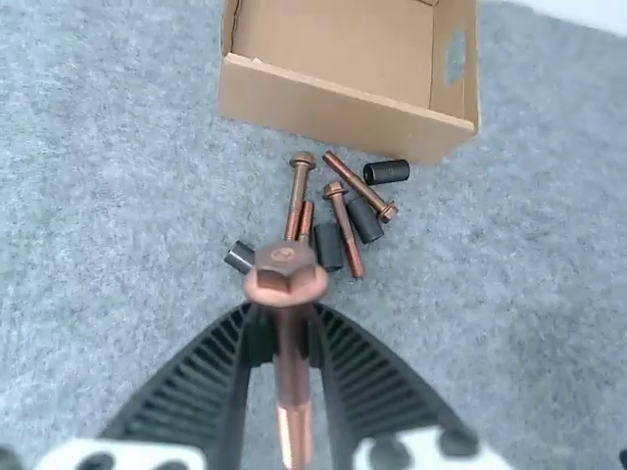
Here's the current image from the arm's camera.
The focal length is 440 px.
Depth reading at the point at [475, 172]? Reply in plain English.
Looks like 40.1 centimetres.
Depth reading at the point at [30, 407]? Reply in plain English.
Looks like 25.9 centimetres.
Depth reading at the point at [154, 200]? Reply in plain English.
Looks like 31.4 centimetres.
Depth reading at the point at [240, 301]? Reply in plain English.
Looks like 31.0 centimetres.
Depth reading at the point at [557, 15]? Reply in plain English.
Looks like 49.4 centimetres.
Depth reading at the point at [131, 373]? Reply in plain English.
Looks like 27.9 centimetres.
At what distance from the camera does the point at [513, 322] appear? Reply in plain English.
Around 36.9 centimetres.
